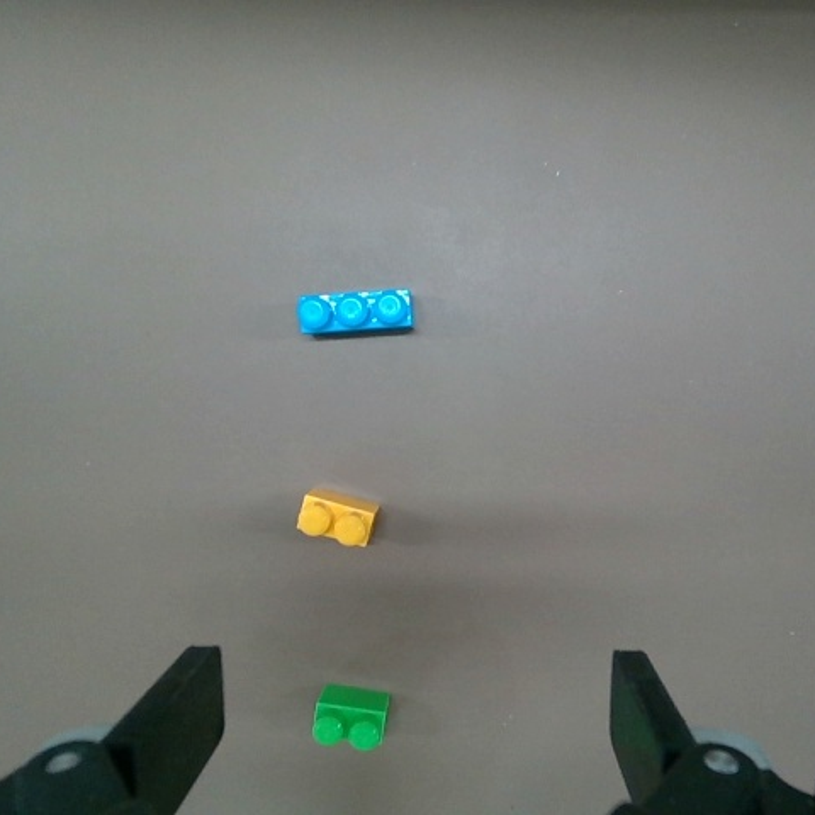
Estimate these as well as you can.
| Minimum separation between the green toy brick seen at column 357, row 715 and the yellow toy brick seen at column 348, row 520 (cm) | 14.7 |
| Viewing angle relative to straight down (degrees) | 6 |
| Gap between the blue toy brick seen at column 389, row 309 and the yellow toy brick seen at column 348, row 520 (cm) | 13.8 |
